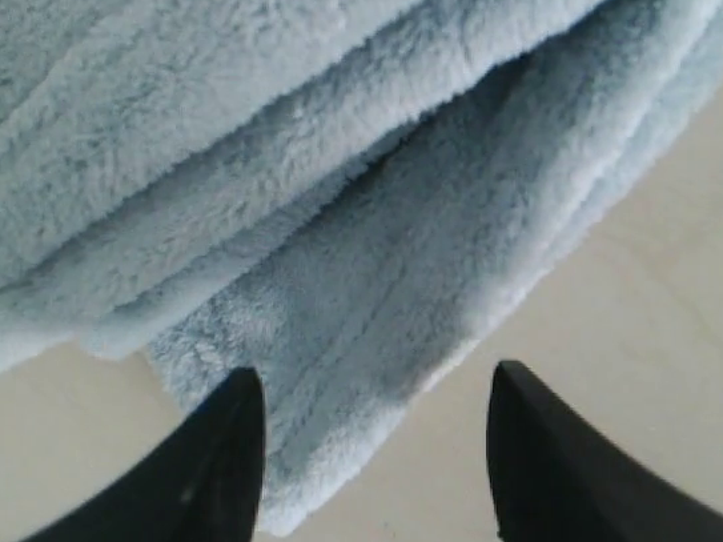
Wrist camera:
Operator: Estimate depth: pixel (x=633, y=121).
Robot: The depth is 98 mm.
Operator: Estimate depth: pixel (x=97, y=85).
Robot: The depth is 100 mm.
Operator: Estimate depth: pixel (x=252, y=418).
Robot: The depth is 108 mm.
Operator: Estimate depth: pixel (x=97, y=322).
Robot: The depth is 141 mm.
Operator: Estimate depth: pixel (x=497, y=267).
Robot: The depth is 111 mm.
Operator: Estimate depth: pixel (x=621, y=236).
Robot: The depth is 142 mm.
